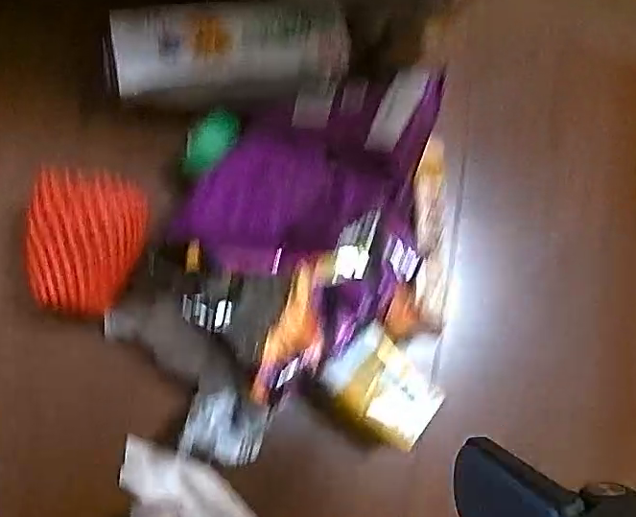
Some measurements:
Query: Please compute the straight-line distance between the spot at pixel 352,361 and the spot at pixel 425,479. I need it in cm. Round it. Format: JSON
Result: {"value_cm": 11}
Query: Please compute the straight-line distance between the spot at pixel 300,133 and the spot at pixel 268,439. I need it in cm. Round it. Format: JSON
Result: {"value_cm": 20}
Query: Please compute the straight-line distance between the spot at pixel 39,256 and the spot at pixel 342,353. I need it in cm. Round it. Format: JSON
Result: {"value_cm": 20}
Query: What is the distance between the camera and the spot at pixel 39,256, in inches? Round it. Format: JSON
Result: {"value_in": 17}
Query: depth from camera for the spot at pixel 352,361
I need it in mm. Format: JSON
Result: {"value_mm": 468}
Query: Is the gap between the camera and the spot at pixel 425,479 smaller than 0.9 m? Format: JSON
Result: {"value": true}
